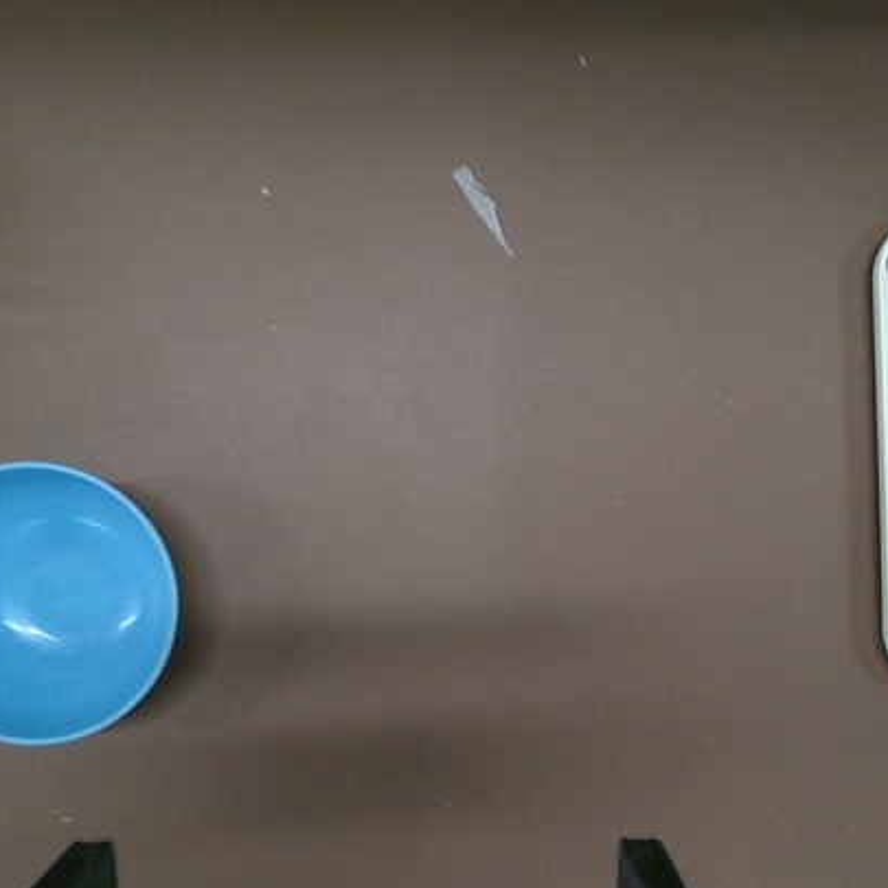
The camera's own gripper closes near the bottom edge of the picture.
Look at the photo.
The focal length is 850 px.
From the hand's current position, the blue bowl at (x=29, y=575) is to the left.
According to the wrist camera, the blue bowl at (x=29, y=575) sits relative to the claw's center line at 2 cm up.
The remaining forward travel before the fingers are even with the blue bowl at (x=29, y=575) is 27 cm.
